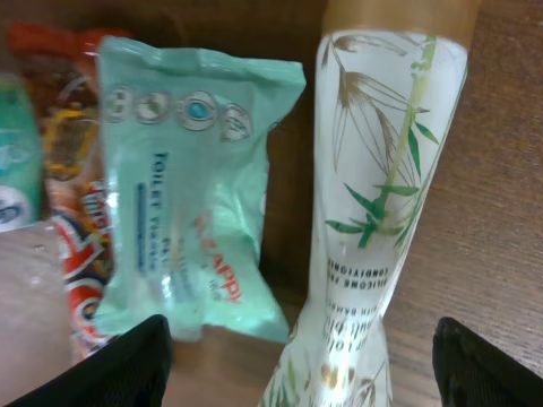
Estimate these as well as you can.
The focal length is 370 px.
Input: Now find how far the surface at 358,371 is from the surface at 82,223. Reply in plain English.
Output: Measured in 3D, the distance from the surface at 82,223 to the surface at 358,371 is 12.6 cm.
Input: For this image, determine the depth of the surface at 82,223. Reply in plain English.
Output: The estimated depth of the surface at 82,223 from the camera is 16.2 cm.
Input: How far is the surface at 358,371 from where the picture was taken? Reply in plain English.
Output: The surface at 358,371 has a depth from the camera of 11.8 cm.
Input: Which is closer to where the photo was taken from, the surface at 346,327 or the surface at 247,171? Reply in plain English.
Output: In the depth comparison of the surface at 346,327 and the surface at 247,171, the closer one is the surface at 346,327.
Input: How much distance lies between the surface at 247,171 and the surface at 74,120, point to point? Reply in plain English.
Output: A straight line from the surface at 247,171 to the surface at 74,120 would be 7.5 cm long.
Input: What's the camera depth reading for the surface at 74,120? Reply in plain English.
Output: From where the picture was taken, the surface at 74,120 is about 15.3 cm away.
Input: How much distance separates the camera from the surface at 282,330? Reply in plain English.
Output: The distance between the lens and the surface at 282,330 is 15.9 cm.
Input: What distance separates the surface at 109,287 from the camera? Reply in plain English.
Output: The camera sees the surface at 109,287 at a depth of 16.0 cm.
